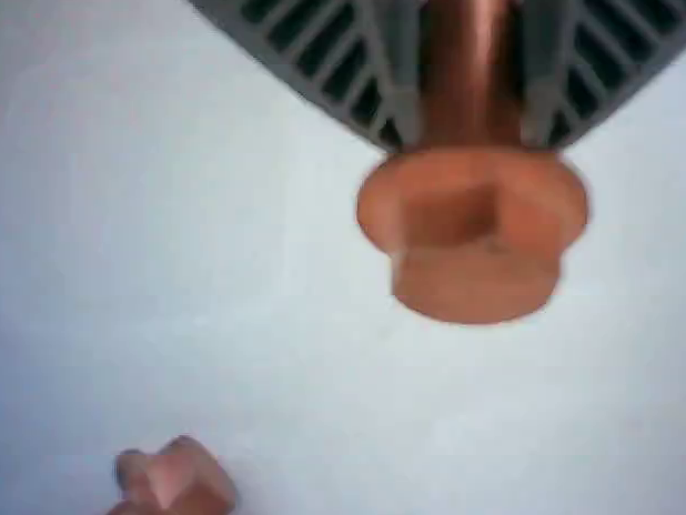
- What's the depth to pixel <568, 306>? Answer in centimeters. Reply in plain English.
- Maybe 19.4 cm.
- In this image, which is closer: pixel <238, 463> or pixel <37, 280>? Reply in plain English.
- Pixel <37, 280>.
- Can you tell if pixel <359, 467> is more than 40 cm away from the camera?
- No
